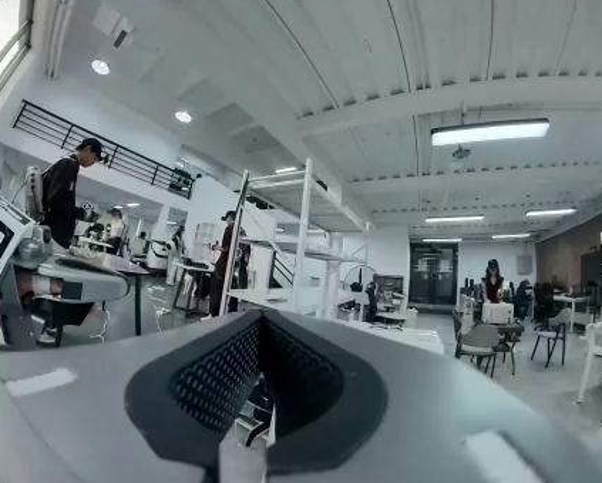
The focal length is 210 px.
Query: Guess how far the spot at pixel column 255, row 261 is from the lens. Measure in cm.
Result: 505.9 cm
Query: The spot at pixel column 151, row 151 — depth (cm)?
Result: 528.7 cm
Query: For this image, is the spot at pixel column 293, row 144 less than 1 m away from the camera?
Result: Nope
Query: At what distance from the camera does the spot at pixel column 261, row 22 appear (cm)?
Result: 104.6 cm
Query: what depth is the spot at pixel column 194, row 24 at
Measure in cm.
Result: 96.5 cm
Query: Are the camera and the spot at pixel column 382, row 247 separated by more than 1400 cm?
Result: Nope
